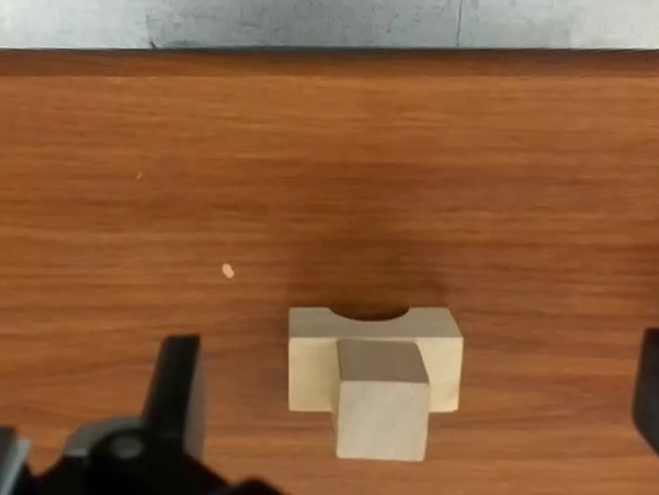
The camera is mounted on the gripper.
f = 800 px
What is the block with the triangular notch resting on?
The notch is curved, not triangular; the block rests on a brown wood-grain surface.
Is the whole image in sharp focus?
No, the image is a little soft, and the dark gripper parts near the edges look blurry.
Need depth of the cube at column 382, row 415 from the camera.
0.249 m
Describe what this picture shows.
Two pale wooden blocks, one with a curved notch and one squarish, sit together on a brown wood-grain surface, with dark gripper parts at the lower edges and a grey strip along the top.
